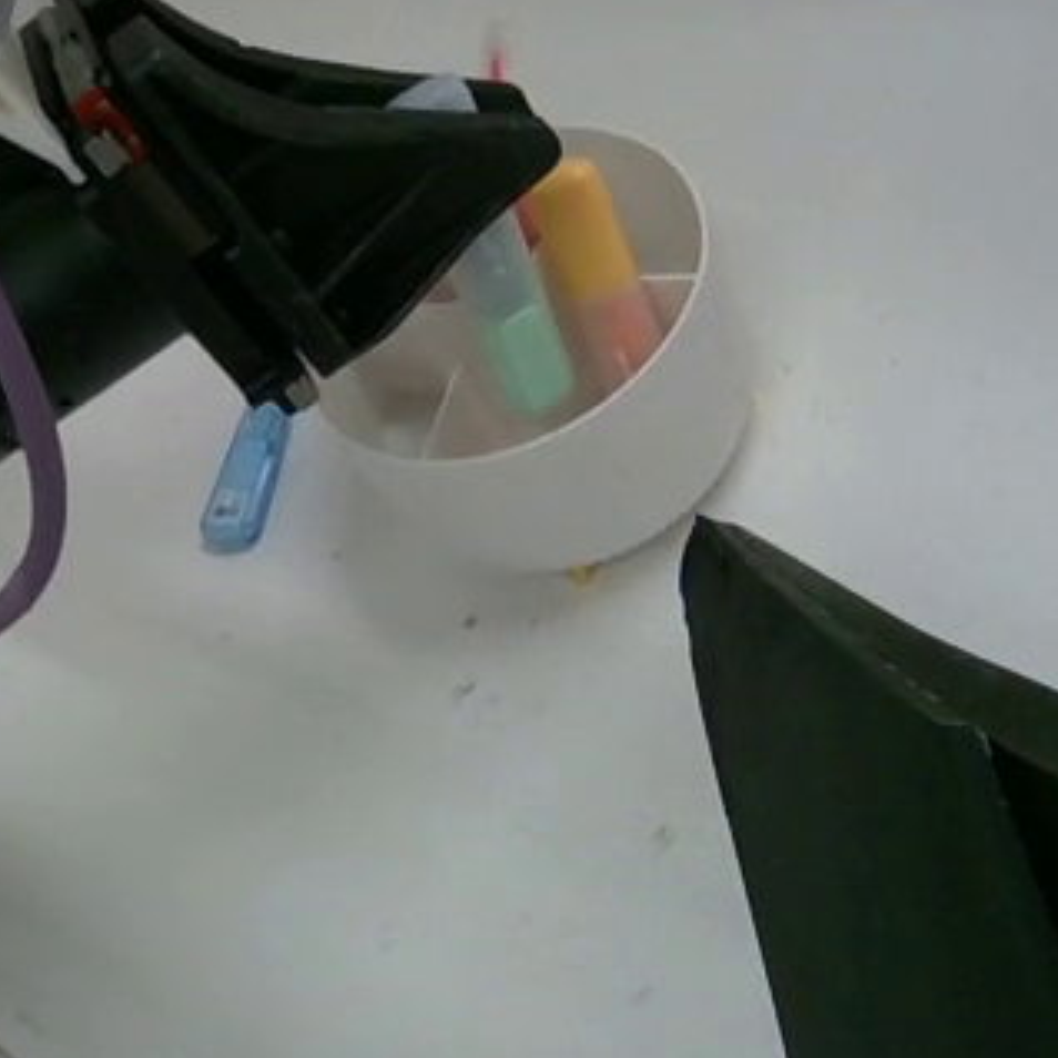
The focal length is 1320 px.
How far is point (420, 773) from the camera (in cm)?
45.1
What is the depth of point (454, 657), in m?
0.473
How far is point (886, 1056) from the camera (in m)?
0.093
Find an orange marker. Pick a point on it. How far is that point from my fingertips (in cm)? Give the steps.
Where the fingertips would meet: at (306, 558), depth ≈ 14.9 cm
Orange marker: at (587, 261), depth ≈ 39.4 cm
Ahead = object depth − fingertip depth = 39.4 − 14.9 = 24.5 cm
Right of the fingertips ≈ 7.5 cm
Down from the fingertips ≈ -5.7 cm
Total distance = √(ahead² + right² + down²) = √(24.5² + 7.5² + (-5.7)²) = 26.2 cm
